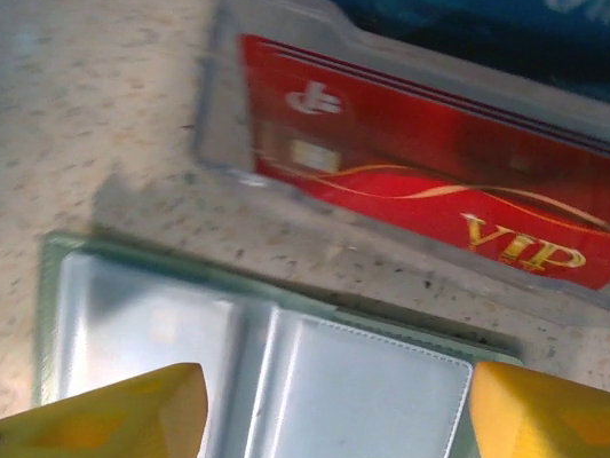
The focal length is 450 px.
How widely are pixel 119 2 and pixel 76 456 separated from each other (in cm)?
13.2

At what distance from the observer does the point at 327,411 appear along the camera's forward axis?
14.0cm

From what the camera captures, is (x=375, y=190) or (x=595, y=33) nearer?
(x=595, y=33)

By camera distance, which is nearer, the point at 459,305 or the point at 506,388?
the point at 506,388

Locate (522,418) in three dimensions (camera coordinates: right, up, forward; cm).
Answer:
(3.4, -3.0, 6.8)

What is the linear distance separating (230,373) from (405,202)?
0.265 ft

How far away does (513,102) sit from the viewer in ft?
0.25

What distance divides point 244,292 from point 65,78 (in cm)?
9.2

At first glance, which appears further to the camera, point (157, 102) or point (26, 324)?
point (26, 324)

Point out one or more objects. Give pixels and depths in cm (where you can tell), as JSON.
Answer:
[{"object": "clear stand", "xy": [224, 88]}, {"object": "cards", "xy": [444, 198], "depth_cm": 9.8}]

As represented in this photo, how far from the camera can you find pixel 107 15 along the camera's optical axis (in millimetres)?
143

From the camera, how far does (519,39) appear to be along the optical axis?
0.09 m

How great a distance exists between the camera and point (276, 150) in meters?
0.11

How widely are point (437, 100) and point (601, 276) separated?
0.06 metres

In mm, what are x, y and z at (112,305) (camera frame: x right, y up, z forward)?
(-62, -25, 149)

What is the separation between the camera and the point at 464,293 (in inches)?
5.16

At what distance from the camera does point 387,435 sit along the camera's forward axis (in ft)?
0.45

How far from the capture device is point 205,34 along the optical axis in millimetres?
137
